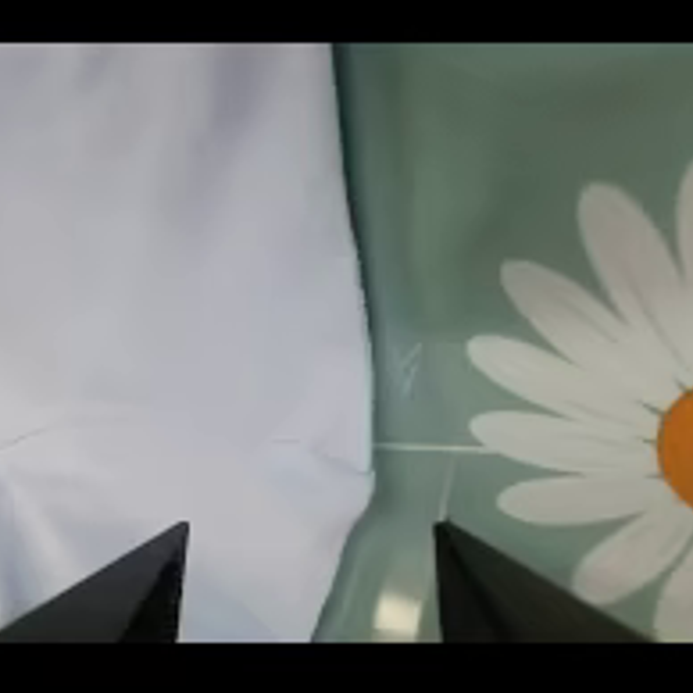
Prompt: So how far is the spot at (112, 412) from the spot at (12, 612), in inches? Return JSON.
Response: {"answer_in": 5.4}

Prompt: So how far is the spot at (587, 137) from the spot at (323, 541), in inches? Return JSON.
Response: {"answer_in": 5.1}

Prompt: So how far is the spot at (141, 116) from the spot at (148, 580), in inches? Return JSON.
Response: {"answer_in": 4.5}

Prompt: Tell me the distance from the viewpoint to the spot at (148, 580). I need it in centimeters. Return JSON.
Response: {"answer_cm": 15.4}

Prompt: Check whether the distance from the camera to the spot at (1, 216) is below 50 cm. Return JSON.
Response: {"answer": true}

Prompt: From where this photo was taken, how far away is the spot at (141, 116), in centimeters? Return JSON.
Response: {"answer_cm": 20.4}

